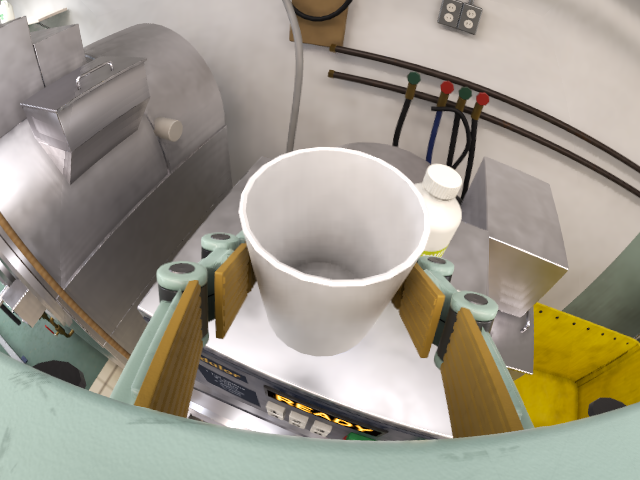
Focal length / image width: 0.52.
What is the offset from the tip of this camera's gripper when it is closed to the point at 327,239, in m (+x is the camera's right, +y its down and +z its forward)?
(0.002, -0.016, 0.032)

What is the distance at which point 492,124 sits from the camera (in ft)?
4.213

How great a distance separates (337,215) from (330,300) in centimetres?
9.0

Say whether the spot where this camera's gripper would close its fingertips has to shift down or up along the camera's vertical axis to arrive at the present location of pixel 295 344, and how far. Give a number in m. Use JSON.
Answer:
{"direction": "down", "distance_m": 0.049}

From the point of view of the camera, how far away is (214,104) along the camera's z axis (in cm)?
133.3

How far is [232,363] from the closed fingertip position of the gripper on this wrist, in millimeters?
239

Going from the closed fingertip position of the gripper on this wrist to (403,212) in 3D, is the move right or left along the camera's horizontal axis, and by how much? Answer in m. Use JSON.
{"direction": "right", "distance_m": 0.042}

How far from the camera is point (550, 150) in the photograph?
4.045 ft

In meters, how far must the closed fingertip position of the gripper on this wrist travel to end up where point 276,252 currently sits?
0.036

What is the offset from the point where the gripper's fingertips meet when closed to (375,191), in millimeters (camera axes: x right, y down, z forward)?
(29, -43, -11)

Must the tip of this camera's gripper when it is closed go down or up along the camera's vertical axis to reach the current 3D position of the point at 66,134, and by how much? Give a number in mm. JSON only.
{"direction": "up", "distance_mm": 278}

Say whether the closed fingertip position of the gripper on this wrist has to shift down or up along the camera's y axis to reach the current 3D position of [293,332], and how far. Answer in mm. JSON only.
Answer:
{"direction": "down", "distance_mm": 36}

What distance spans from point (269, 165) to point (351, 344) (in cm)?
11.7

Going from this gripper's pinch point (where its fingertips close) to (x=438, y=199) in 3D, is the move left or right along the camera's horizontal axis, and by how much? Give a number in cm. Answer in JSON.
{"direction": "right", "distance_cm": 11.4}

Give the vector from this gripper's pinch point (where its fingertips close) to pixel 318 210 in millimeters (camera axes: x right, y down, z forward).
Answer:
(-4, -34, 11)

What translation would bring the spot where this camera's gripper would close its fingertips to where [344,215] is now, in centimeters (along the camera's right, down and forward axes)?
(1.2, -3.1, 1.3)

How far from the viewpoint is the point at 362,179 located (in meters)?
0.188

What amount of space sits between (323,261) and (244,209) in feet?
0.374

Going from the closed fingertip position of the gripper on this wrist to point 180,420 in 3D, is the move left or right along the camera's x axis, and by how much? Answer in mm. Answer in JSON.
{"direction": "left", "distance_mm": 18}

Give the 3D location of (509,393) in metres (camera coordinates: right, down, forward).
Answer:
(0.049, 0.040, 0.070)
